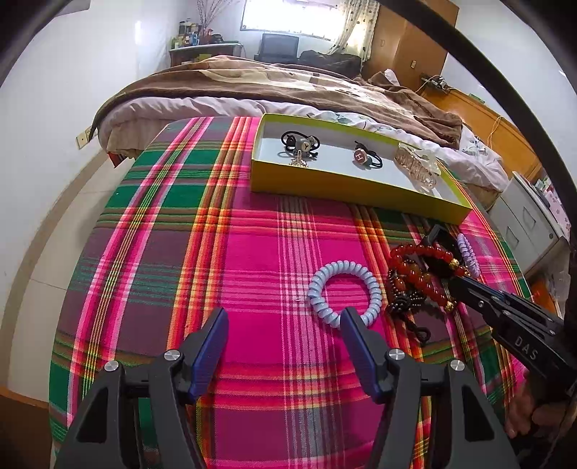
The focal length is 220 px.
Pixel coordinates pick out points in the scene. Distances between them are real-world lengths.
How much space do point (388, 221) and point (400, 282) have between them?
82 millimetres

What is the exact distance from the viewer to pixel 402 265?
0.511 feet

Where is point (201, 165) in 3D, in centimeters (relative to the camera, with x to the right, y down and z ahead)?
(-9.4, -9.6, 22.1)

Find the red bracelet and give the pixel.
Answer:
(417, 274)

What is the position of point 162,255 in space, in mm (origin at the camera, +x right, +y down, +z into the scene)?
(-91, 3, 146)

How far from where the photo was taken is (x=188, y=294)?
133 millimetres

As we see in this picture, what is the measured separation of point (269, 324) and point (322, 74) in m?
1.95

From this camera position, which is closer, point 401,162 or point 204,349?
point 204,349

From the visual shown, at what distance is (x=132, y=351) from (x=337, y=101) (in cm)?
94.8

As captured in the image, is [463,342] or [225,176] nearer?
[463,342]

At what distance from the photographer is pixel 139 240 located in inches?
5.91

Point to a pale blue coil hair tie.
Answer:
(344, 293)

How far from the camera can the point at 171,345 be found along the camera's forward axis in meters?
0.11

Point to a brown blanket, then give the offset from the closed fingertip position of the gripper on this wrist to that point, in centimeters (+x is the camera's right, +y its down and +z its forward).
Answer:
(289, 83), offset (1.4, -79.2, 65.2)

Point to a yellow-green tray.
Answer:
[346,188]

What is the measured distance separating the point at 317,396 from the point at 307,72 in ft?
6.13

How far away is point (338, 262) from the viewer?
0.16 m

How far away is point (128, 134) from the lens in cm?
48.5

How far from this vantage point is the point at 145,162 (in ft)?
0.71

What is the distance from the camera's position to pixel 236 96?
543 mm
